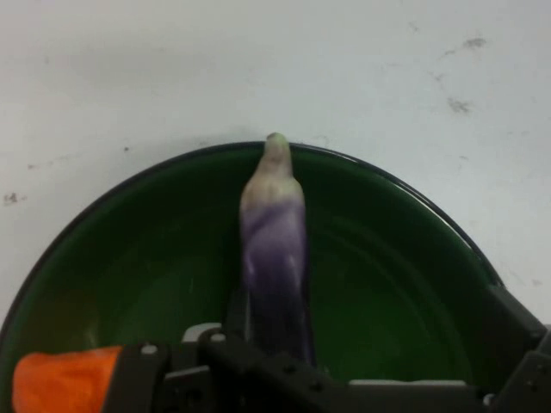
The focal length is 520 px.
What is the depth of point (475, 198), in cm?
25.4
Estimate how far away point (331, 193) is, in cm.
23.8
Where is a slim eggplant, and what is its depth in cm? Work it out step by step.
Location: (275, 244)
Opposite edges: (243, 251), (306, 247)
Apparent size = √((306 − 243)² + (251 − 247)²) = 63 px
Physical size ≈ 2.5 cm
Depth = focal length × physical size / apparent size = 520 × 2.5 / 63 = 20.6 cm
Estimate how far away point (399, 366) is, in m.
0.227
